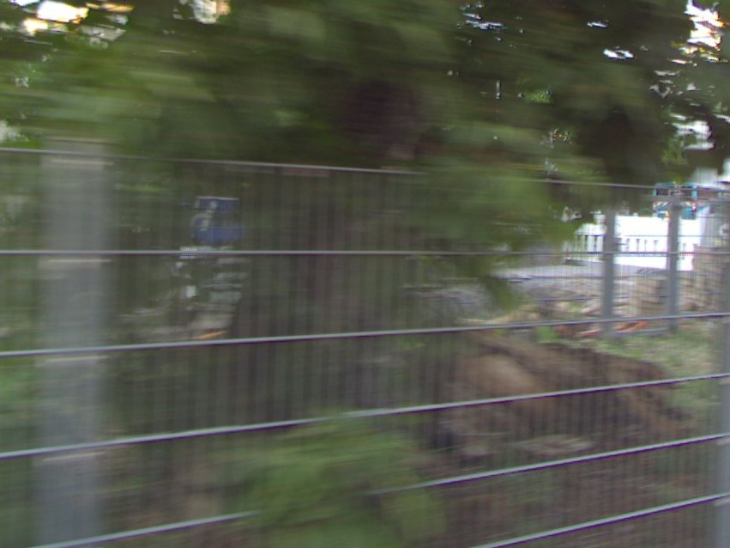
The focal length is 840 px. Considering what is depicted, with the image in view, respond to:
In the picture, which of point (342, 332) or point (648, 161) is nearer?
point (648, 161)

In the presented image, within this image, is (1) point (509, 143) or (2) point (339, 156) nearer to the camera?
(1) point (509, 143)

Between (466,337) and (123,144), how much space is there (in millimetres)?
2891

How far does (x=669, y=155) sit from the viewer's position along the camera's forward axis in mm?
2819

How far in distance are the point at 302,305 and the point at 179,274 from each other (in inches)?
49.9

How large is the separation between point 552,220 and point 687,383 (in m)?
4.78

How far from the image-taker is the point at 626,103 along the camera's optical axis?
7.81 feet

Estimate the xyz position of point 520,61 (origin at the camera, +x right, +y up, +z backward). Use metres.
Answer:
(0.47, 0.61, -2.52)

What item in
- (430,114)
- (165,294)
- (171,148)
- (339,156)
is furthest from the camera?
(339,156)

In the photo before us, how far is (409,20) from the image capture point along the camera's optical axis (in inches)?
84.6

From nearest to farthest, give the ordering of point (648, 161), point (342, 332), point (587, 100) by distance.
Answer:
point (587, 100) < point (648, 161) < point (342, 332)

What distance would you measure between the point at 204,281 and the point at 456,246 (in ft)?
2.17

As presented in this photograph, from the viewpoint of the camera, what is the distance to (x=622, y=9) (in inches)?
97.4

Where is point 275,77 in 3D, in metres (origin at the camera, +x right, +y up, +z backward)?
(-0.25, 0.52, -2.27)

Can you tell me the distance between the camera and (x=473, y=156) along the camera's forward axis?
2.25 meters

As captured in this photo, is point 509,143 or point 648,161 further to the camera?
point 648,161

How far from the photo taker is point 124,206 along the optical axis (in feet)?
6.91

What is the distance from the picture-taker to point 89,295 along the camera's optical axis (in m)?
2.07

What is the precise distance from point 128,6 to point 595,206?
156 cm

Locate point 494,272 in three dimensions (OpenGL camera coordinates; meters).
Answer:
(0.36, 0.00, -2.39)

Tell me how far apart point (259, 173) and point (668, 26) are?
1.32 m

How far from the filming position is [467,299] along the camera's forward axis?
2335 millimetres

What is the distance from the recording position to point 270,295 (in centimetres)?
300
